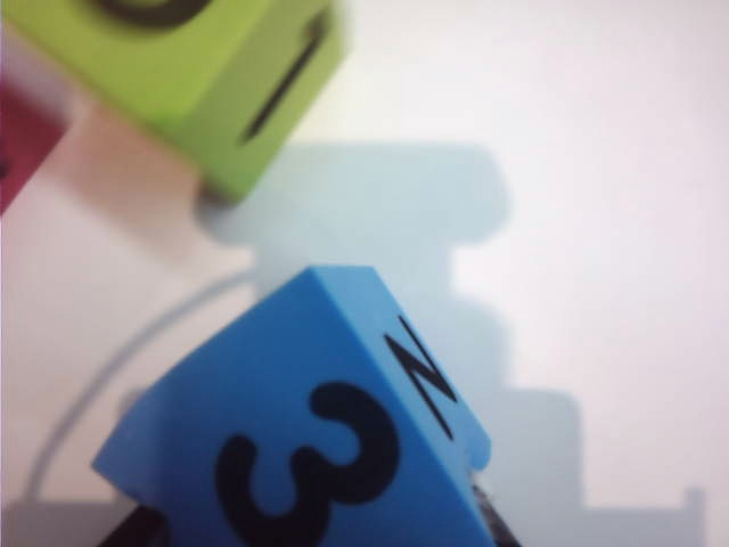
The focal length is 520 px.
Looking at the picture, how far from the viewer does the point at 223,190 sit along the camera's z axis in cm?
13.4

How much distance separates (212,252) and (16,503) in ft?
0.278

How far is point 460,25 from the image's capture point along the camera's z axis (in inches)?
5.67

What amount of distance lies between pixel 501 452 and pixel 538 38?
0.370ft

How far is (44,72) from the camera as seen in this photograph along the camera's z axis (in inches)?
5.74

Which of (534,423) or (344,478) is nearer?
(344,478)

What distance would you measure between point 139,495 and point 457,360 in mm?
82

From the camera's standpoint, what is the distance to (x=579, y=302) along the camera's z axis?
0.457 ft

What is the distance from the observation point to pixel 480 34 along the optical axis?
14.4 centimetres

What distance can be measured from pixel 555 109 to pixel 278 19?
8.1 cm

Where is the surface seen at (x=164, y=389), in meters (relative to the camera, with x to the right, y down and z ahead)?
(-0.033, 0.019, 0.084)

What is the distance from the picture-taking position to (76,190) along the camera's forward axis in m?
0.143

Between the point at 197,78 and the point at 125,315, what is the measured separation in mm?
76

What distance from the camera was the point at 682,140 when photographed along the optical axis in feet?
0.463

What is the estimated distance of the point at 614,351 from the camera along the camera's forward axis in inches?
5.44

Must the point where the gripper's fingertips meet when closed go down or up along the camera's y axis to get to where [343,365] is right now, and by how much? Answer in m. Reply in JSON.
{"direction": "up", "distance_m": 0.023}

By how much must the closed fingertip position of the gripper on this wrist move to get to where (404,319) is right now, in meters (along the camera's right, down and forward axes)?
(0.017, -0.025, 0.035)

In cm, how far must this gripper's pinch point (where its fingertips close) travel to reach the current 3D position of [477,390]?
5.7

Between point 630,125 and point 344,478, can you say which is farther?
point 630,125

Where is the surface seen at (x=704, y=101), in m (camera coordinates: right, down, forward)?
(0.091, -0.046, 0.142)

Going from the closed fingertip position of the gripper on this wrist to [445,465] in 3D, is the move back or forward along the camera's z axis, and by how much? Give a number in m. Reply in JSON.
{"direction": "back", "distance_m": 0.018}

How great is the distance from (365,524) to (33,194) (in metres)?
0.128

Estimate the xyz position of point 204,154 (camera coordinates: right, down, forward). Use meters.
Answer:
(-0.034, -0.024, 0.108)

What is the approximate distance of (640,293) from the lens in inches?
5.47

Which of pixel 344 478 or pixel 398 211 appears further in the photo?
pixel 398 211
